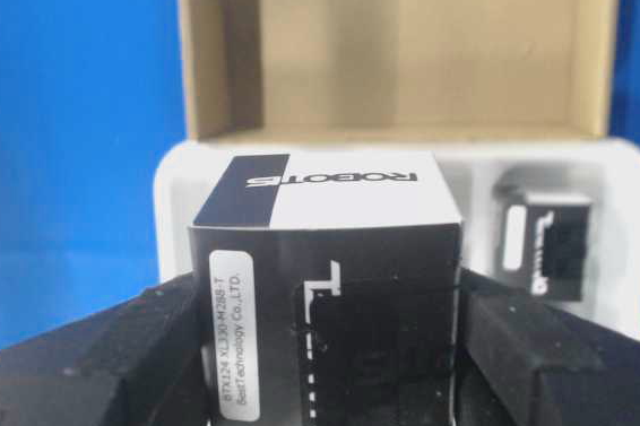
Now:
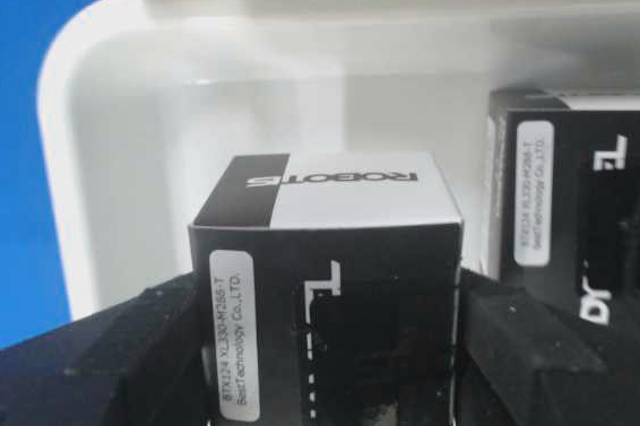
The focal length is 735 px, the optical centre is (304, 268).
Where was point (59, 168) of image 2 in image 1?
[163, 225]
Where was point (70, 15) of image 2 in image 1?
[167, 150]
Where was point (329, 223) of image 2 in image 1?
moved
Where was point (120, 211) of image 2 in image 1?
[188, 247]
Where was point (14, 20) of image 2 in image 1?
[138, 152]
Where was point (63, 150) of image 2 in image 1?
[166, 217]
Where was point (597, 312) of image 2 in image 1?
hidden
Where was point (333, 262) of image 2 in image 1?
moved
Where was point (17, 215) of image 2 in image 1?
[129, 249]
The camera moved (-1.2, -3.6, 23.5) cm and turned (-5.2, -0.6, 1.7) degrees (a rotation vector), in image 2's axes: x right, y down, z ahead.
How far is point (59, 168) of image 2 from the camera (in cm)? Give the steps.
In image 1: (163, 225)
Lens distortion: small
Without the rotation = (163, 225) rotated by (5.2, 0.6, -1.7) degrees = (167, 162)
Parallax in x = 167 - 59 = 108 px
Pixels from centre = 167 - 304 = -137 px
Depth = (focal length × move right - pixels from centre × move ahead) / parallax = (735 × (-1.2) - (-137) × 23.5) / 108 = (-882 - (-3219.5)) / 108 = 2337.5 / 108 = 21.6 cm
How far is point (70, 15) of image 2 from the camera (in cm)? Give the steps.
In image 1: (167, 150)
Lens distortion: small
Without the rotation = (167, 150) rotated by (5.2, 0.6, -1.7) degrees = (168, 85)
Parallax in x = 168 - 70 = 98 px
Pixels from centre = 168 - 304 = -136 px
Depth = (focal length × move right - pixels from centre × move ahead) / parallax = (735 × (-1.2) - (-136) × 23.5) / 98 = (-882 - (-3196)) / 98 = 2314 / 98 = 23.6 cm
